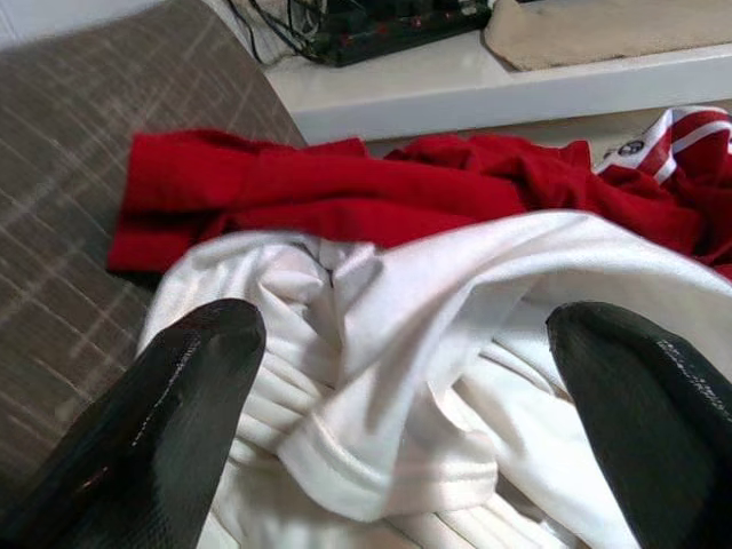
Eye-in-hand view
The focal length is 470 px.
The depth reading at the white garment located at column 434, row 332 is 119 mm.
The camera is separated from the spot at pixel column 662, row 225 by 214 mm.
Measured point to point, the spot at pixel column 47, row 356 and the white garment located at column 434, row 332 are 129 mm apart.
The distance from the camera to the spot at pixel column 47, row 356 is 155 mm.
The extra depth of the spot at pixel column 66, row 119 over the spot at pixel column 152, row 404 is 145 mm.
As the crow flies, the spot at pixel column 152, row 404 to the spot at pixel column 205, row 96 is 286 mm.
